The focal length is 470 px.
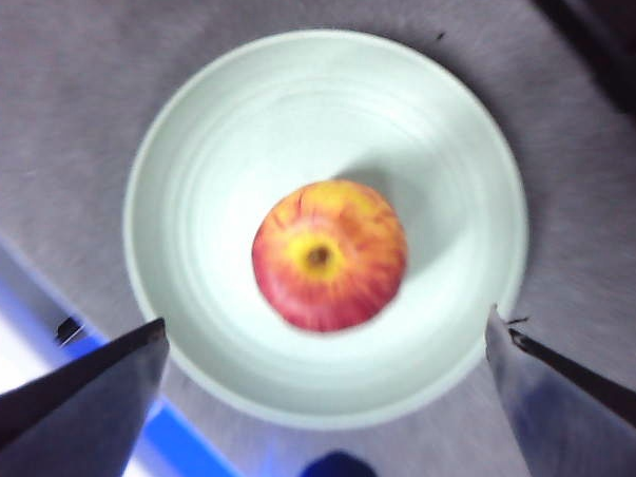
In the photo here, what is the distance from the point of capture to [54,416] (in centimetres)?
8.0

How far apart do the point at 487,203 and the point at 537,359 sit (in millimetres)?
144

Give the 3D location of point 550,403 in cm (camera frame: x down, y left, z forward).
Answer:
(3.4, -4.7, 9.6)

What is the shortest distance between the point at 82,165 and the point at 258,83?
0.112 metres

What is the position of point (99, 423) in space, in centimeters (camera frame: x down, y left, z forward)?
(3.5, 4.1, 9.1)

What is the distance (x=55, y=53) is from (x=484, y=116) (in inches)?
8.90

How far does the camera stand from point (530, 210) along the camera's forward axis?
0.249 meters

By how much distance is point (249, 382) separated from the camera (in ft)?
0.862

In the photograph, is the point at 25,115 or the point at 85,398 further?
the point at 25,115

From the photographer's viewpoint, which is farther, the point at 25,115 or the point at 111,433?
the point at 25,115

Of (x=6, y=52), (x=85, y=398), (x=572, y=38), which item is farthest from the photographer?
(x=6, y=52)

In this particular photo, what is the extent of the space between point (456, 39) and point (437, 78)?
33 mm

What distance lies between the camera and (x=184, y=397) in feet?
0.944

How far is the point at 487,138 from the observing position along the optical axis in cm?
22.6

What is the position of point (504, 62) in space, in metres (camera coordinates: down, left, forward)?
(-0.088, -0.094, 0.237)

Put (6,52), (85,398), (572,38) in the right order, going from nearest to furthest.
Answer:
(85,398), (572,38), (6,52)

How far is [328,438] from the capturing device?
281 mm

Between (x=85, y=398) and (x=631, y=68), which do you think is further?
(x=631, y=68)

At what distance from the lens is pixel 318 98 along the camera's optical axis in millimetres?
244

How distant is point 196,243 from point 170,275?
2.2 centimetres

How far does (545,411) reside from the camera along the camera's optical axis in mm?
97

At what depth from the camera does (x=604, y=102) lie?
235 millimetres

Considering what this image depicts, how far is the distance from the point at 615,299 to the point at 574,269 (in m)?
0.027
